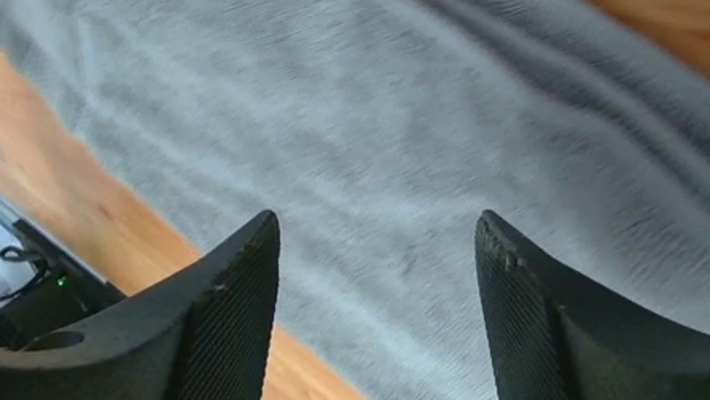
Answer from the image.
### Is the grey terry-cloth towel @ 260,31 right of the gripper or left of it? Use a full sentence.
The grey terry-cloth towel @ 260,31 lies to the gripper's left.

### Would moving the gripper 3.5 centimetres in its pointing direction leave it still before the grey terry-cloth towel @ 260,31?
Yes

